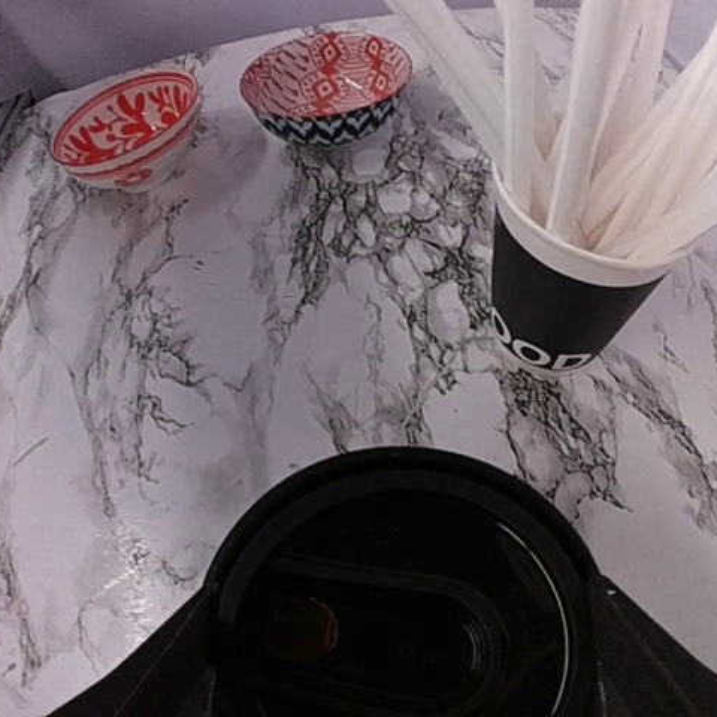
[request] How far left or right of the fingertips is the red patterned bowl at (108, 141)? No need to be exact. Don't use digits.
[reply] Left twenty-three centimetres
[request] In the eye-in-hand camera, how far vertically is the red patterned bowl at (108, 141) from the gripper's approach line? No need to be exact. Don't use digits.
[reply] Up nine centimetres
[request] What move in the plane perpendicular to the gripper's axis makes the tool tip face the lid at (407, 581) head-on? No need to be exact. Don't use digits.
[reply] Right zero centimetres, up one centimetre
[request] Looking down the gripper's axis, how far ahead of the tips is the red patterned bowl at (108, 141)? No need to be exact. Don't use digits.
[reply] Thirty-one centimetres
